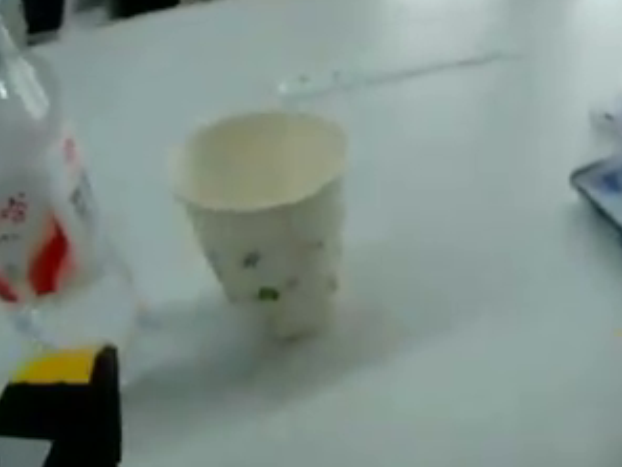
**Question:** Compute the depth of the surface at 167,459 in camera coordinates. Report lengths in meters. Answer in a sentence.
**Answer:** The distance between the lens and the surface at 167,459 is 0.153 m.

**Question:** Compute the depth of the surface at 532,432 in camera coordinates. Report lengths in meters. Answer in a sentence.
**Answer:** The distance between the lens and the surface at 532,432 is 0.144 m.

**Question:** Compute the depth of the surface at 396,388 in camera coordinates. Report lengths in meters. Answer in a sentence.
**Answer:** The distance between the lens and the surface at 396,388 is 0.170 m.

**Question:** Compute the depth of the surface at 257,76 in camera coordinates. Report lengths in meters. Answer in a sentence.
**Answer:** The distance between the lens and the surface at 257,76 is 0.449 m.

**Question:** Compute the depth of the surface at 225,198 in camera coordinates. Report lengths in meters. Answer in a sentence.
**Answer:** The distance between the lens and the surface at 225,198 is 0.179 m.

